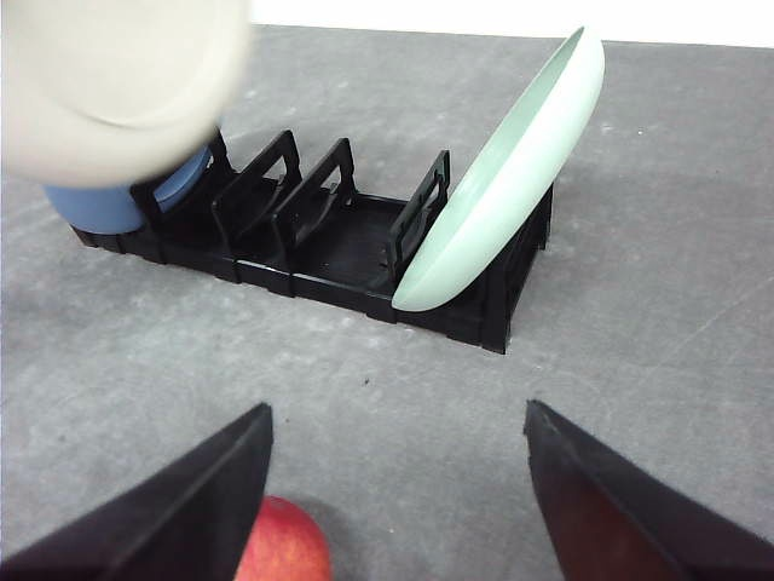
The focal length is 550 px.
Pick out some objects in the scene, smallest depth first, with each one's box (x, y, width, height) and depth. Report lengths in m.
1. red apple: [235, 496, 96, 85]; 0.232 m
2. light green plate: [392, 28, 213, 283]; 0.245 m
3. white blurry object: [2, 0, 248, 188]; 0.256 m
4. black dish rack: [74, 131, 479, 222]; 0.373 m
5. blue bowl: [45, 146, 165, 89]; 0.423 m

